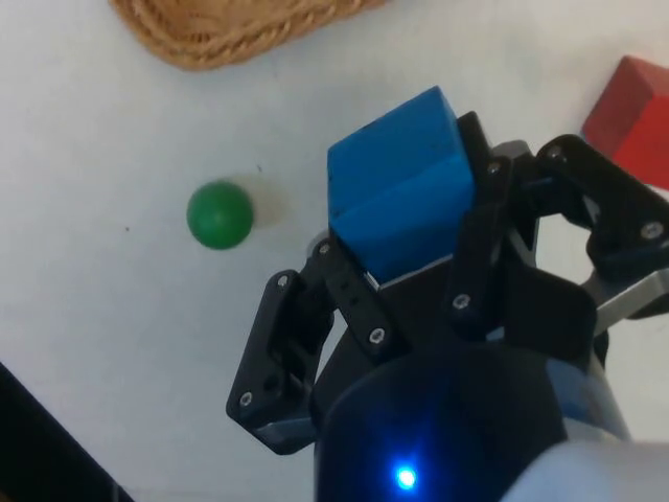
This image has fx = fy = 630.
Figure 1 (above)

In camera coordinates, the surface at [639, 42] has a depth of 358 millimeters.
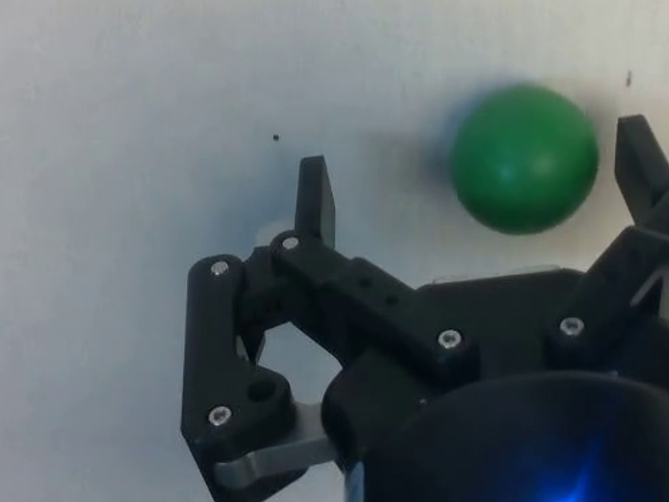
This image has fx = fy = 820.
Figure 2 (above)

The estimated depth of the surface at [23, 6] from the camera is 255 millimeters.
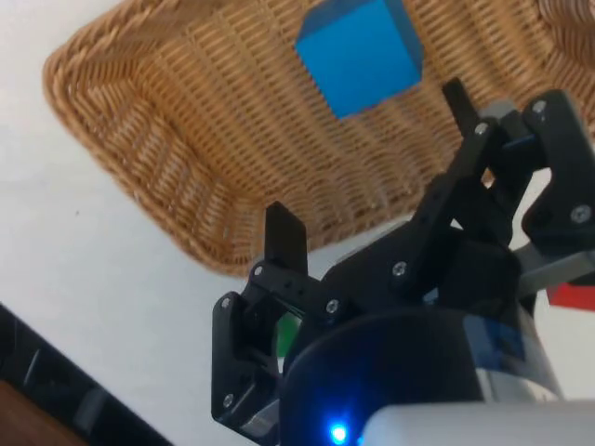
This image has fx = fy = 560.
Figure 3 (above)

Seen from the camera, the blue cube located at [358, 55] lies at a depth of 254 millimeters.
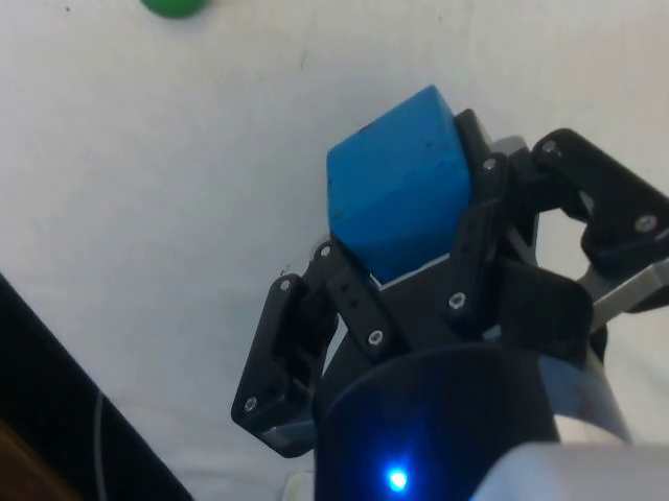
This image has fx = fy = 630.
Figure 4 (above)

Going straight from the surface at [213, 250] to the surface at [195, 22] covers 175 millimeters.
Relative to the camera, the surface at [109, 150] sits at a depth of 439 millimeters.
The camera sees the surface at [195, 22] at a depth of 372 millimeters.
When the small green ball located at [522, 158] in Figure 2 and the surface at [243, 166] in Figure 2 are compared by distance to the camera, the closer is the small green ball located at [522, 158] in Figure 2.
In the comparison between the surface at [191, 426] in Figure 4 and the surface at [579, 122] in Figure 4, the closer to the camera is the surface at [579, 122] in Figure 4.
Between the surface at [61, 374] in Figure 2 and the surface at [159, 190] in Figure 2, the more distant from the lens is the surface at [61, 374] in Figure 2.
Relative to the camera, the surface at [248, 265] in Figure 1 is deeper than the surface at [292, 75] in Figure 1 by 95 millimeters.
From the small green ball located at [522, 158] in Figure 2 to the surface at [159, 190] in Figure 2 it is 132 millimeters.
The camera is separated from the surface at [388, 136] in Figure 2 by 271 millimeters.
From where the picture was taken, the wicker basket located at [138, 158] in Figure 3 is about 374 millimeters away.
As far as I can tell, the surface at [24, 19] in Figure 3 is 374 millimeters from the camera.
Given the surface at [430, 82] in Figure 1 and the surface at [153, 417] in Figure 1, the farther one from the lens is the surface at [153, 417] in Figure 1.
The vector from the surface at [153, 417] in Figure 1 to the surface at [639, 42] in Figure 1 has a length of 497 millimeters.
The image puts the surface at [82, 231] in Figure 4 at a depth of 490 millimeters.
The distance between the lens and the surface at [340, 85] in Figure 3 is 266 millimeters.
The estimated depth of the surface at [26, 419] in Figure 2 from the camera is 385 millimeters.
